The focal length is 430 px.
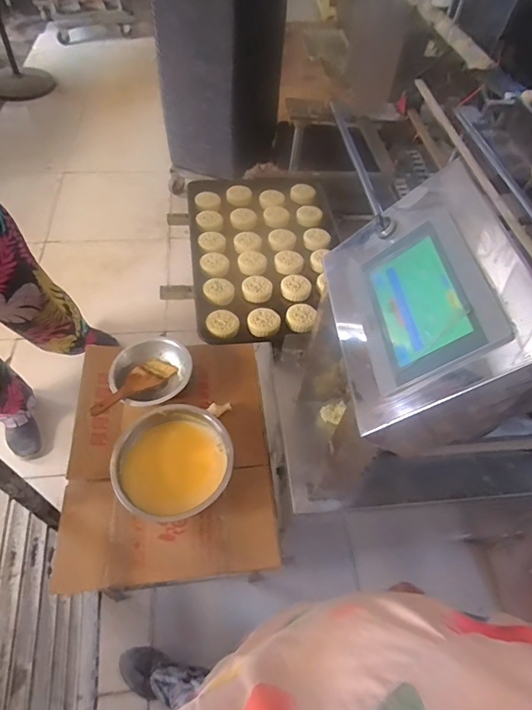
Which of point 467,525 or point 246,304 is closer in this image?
point 246,304

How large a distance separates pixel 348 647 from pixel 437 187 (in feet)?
1.705

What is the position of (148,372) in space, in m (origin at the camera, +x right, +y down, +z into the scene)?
(-0.278, 0.040, 1.015)

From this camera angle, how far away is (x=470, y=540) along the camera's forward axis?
4.507ft

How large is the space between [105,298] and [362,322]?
157.9 cm

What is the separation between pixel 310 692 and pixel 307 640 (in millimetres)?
38

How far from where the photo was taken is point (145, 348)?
104.6 centimetres

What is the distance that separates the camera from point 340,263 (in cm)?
63.1

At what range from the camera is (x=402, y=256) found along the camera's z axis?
1.807 feet

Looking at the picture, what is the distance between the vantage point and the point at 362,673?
26.1cm

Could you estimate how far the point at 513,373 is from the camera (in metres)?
0.416

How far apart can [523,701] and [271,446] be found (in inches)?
30.15

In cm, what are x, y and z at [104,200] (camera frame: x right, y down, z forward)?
(-88.2, -84.2, 234.2)

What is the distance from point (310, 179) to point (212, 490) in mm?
931

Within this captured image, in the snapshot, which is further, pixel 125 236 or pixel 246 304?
pixel 125 236

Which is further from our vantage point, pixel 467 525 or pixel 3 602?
pixel 467 525

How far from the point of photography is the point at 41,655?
2.679 feet

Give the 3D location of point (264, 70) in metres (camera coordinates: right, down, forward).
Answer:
(-0.007, -1.391, 2.099)

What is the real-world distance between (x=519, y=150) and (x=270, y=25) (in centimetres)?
119.0

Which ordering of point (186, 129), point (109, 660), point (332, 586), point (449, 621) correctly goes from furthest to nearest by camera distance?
point (186, 129) → point (332, 586) → point (109, 660) → point (449, 621)

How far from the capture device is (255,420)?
1050 mm

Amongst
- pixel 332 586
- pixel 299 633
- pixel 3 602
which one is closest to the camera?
pixel 299 633

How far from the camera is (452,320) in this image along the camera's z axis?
0.465m
